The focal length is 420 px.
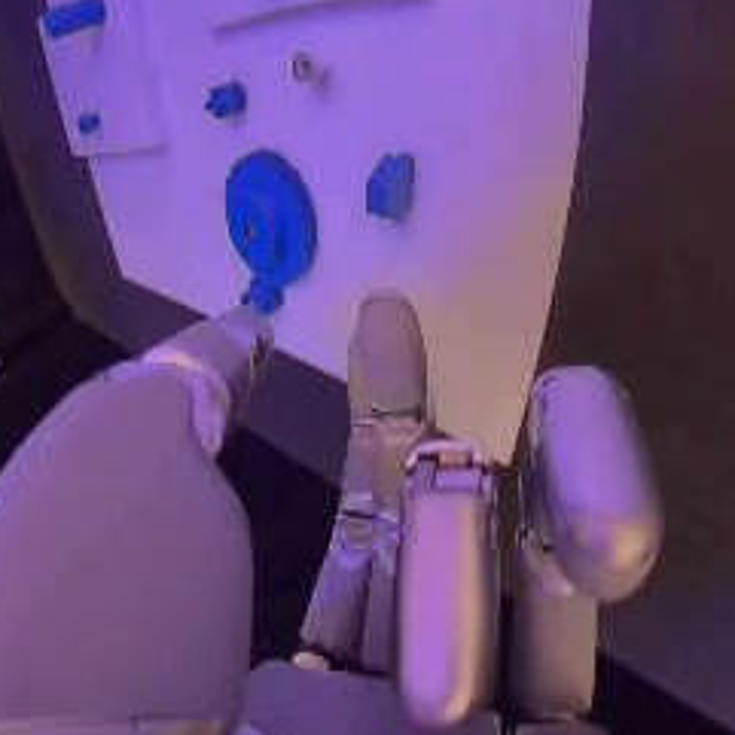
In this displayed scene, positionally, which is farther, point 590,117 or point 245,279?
point 245,279

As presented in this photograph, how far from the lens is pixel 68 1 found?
0.21 meters

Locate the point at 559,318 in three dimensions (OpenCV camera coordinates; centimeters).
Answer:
(8.0, -1.7, 16.6)

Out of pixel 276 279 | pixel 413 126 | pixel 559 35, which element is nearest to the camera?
pixel 559 35

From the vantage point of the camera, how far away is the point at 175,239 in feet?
0.96

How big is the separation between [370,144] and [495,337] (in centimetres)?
8.6

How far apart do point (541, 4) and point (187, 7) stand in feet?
0.55

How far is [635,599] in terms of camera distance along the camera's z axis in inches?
7.92

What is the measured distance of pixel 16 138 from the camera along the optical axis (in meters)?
0.39

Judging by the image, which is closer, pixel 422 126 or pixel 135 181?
pixel 422 126

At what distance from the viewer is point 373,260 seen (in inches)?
8.09

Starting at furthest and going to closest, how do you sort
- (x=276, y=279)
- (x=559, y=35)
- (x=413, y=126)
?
(x=276, y=279)
(x=413, y=126)
(x=559, y=35)

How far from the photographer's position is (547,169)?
0.464 feet

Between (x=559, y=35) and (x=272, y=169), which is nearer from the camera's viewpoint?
(x=559, y=35)

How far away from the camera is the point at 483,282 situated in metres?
0.18

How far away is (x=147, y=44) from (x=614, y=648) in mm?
409

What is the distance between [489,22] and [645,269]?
3.42 inches

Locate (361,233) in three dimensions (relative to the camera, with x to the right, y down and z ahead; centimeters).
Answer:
(-0.2, -5.2, 20.1)

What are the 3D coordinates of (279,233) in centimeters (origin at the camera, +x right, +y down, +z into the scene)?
(-4.4, -5.6, 20.8)

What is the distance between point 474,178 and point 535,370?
0.233 ft

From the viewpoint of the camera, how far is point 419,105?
15.4 centimetres

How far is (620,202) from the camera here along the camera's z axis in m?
0.13

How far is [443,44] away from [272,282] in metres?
0.14
